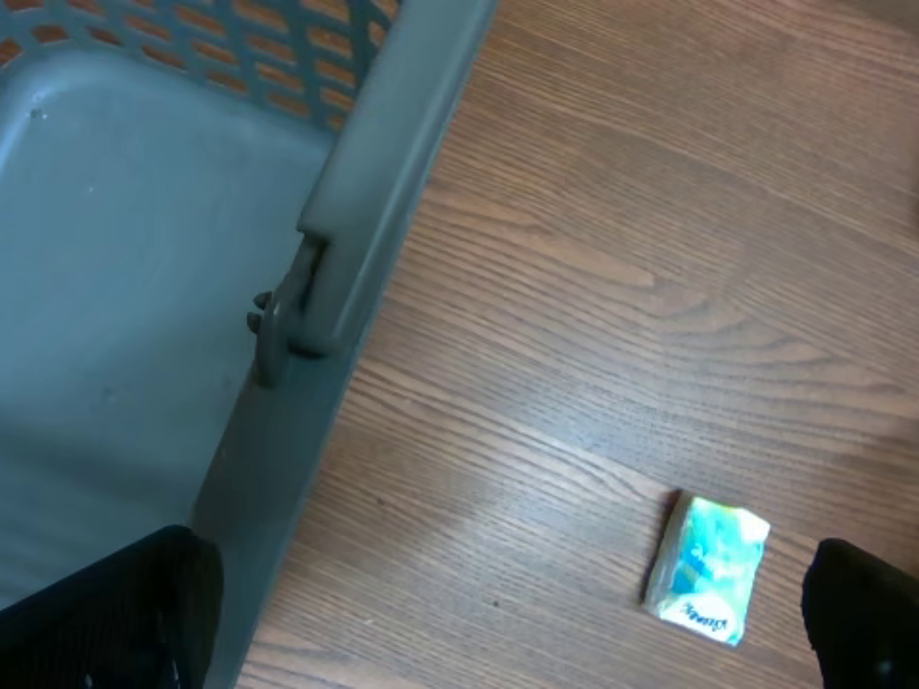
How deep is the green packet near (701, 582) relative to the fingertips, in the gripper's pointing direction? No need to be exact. About 18 centimeters.
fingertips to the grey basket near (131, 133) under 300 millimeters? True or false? False.
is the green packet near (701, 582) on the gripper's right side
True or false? True.
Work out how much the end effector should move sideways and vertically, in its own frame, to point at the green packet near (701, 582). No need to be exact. 11 centimeters to the right and 20 centimeters down.
